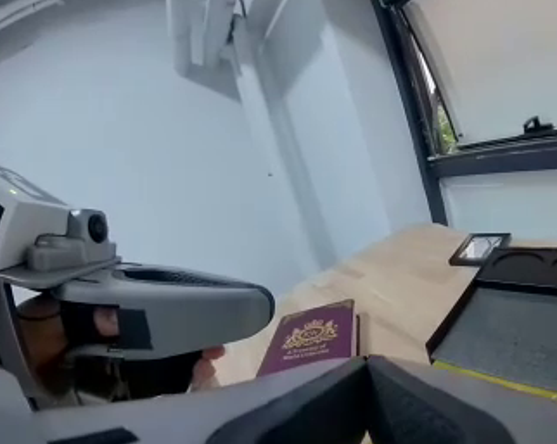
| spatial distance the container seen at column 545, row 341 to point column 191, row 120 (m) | 2.00 |
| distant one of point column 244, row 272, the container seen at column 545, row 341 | point column 244, row 272 |
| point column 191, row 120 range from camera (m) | 1.77 |
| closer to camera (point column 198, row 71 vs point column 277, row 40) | point column 277, row 40 |
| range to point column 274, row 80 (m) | 1.59 |
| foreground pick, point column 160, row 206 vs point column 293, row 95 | point column 293, row 95 |
